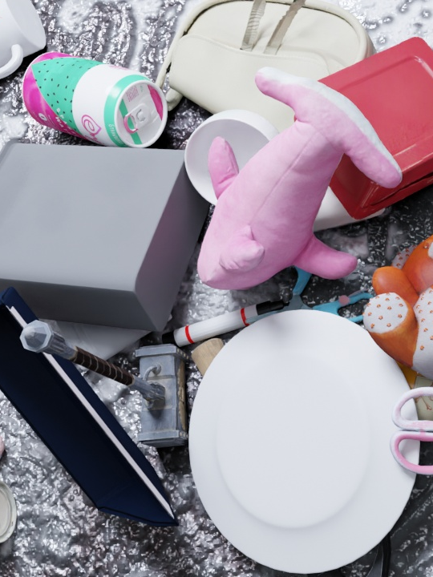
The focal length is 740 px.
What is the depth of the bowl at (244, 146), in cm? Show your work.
Edges: (262, 116), (197, 191)
Actual span: about 10.3 cm
Span in the image = sqrt((262 - 197)^2 + (191 - 116)^2) = 99 px
Distance = focal length * actual span / span in the image = 740 * 10.3 / 99 = 77.0 cm
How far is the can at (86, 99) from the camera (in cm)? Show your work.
Edges: (23, 84), (165, 119)
Actual span: about 16.7 cm
Span in the image = sqrt((165 - 23)^2 + (119 - 84)^2) = 146 px
Distance = focal length * actual span / span in the image = 740 * 16.7 / 146 = 84.6 cm
